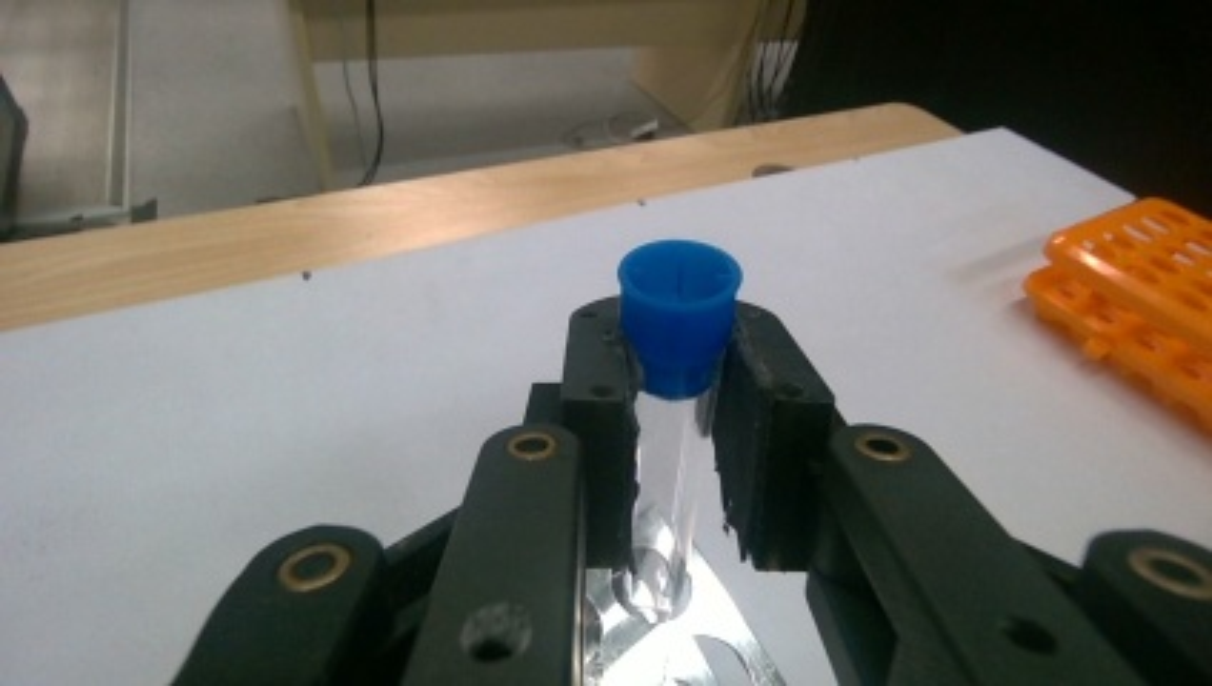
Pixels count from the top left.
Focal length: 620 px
**Question:** how wide would u say the blue cap seen at (681, 315) is
(Unit: cm)
**Answer:** Approx. 1.7 centimetres.

**Question:** Please estimate the real-world length of the blue cap seen at (681, 315), taking its longest visible dimension. (Unit: cm)
**Answer:** Approx. 2.6 centimetres.

**Question:** Estimate the distance from the camera to the blue cap seen at (681, 315). (Unit: cm)
**Answer:** Approx. 9.2 centimetres.

